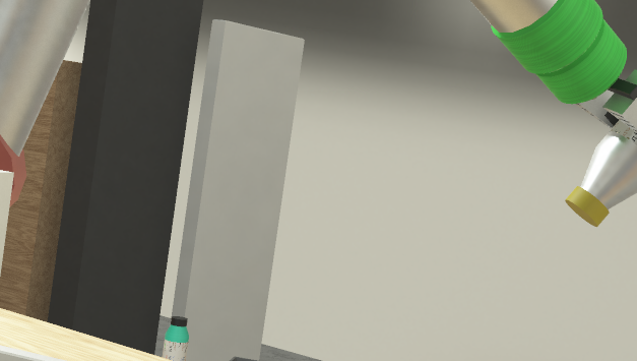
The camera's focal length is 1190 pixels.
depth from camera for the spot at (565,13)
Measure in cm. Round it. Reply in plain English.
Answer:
The scene depth at the spot at (565,13) is 77 cm.
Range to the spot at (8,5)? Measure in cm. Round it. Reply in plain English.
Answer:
The spot at (8,5) lies at roughly 76 cm from the camera.
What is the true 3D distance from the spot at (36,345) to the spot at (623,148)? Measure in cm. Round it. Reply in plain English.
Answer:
Straight-line distance, the spot at (36,345) to the spot at (623,148): 53 cm.
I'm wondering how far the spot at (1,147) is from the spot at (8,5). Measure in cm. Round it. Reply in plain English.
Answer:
The direct distance between the spot at (8,5) and the spot at (1,147) works out to 9 cm.
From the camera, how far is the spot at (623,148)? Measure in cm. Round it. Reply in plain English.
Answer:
The spot at (623,148) lies at roughly 84 cm from the camera.
